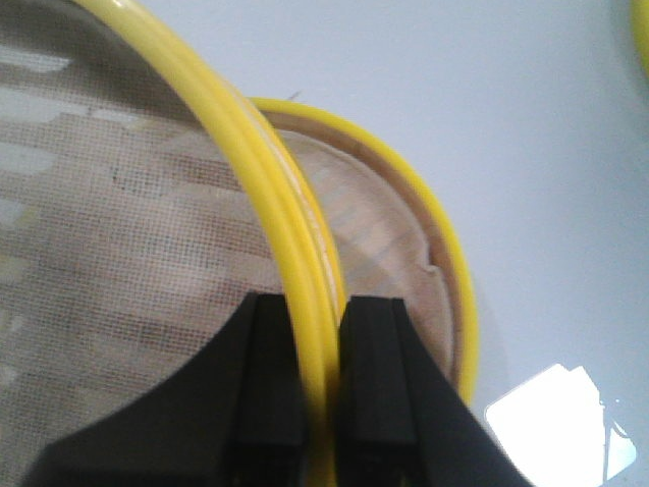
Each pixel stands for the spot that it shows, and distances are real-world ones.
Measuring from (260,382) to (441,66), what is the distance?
10.94 inches

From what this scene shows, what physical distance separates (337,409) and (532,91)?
28.5cm

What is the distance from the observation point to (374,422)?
0.252 feet

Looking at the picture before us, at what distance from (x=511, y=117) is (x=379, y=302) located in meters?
0.235

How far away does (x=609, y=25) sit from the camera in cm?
31.8

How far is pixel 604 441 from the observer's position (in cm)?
26.7

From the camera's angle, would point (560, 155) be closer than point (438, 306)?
No

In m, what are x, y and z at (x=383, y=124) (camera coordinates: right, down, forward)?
(0.036, -0.073, 0.304)

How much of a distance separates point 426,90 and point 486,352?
0.160 meters

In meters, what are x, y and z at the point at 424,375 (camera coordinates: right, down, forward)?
(0.017, 0.023, 0.089)

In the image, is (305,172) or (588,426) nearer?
(305,172)

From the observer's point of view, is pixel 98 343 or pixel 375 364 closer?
pixel 375 364

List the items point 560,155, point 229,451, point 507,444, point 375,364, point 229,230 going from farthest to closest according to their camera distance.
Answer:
point 560,155
point 507,444
point 229,230
point 375,364
point 229,451

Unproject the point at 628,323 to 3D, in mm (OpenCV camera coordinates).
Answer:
(167, 44, 280)

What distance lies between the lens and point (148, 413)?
0.239ft

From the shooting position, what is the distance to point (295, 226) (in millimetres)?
98

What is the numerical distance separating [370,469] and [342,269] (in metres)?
0.166

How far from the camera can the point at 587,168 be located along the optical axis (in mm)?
298

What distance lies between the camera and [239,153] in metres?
0.098

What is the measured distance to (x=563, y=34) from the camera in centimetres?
31.7

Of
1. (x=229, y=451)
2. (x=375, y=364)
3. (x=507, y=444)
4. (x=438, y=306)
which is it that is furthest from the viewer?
(x=507, y=444)

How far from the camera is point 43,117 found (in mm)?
145

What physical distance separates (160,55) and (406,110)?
22.5 centimetres
